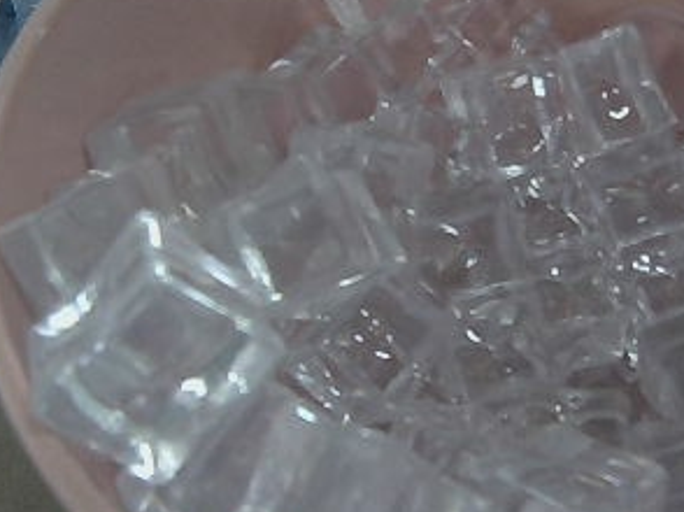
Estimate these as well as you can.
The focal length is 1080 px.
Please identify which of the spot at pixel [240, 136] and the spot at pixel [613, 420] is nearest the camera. spot at pixel [613, 420]
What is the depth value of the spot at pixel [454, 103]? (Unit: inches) 8.0
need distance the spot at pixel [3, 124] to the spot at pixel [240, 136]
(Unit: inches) 1.8
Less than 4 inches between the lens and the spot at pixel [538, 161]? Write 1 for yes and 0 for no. 0
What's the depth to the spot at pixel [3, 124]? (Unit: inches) 6.9
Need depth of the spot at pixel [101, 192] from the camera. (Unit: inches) 7.2
